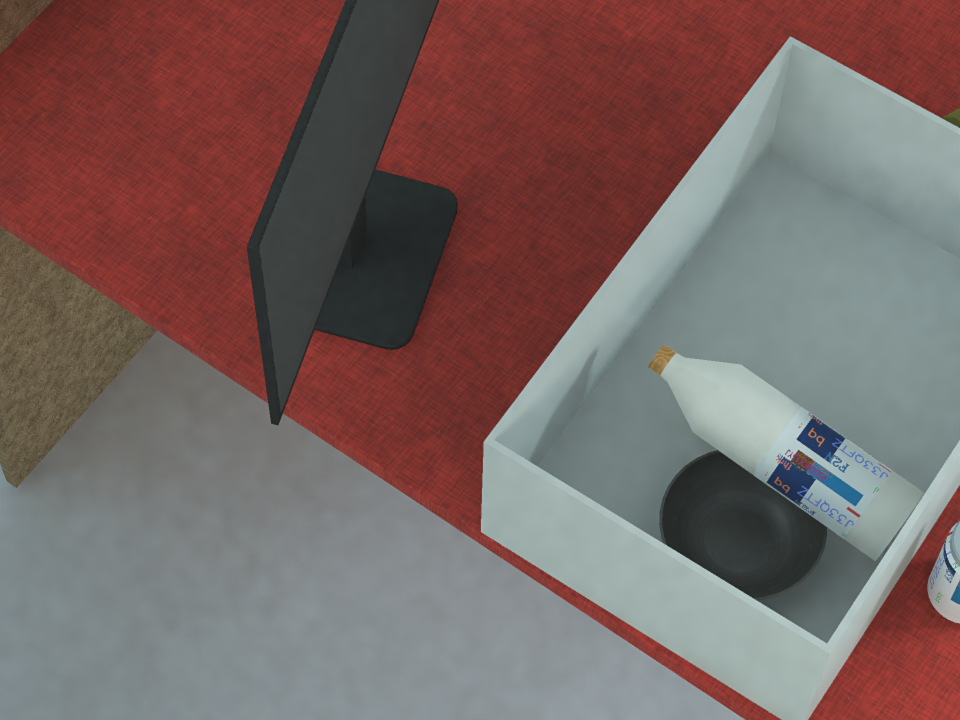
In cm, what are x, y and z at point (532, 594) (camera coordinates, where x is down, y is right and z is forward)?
(34.3, 7.7, 359.3)

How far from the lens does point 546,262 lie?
2.808m

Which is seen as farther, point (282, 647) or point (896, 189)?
point (282, 647)

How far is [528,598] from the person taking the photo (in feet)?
11.777

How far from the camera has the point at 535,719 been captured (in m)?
3.502

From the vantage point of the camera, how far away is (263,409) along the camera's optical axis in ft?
12.236

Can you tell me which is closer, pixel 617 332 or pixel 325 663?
pixel 617 332

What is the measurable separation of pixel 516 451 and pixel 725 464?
24.3cm

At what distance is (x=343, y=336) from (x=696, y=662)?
54.3 cm

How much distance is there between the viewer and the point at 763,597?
8.400ft

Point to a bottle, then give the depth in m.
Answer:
(790,450), 2.542 m

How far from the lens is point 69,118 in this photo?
289.2cm

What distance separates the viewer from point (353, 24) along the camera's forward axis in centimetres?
240.3

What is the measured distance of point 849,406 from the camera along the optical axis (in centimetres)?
272.3

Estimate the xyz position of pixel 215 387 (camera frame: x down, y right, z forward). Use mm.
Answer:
(42, -403, 3746)

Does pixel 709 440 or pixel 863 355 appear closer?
pixel 709 440

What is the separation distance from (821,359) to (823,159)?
0.793ft

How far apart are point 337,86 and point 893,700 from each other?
86.0cm
